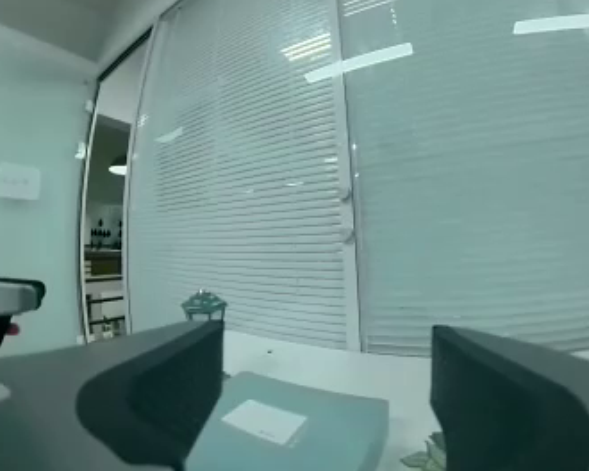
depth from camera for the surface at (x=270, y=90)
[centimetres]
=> 74.1 centimetres.
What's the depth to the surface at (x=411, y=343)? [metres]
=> 0.546 metres.
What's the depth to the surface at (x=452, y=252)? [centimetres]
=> 49.7 centimetres.
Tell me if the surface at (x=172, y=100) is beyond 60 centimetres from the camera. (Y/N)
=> Y.
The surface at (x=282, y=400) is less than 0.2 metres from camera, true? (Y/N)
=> N.
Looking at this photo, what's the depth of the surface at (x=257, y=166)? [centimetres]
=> 76.4 centimetres.
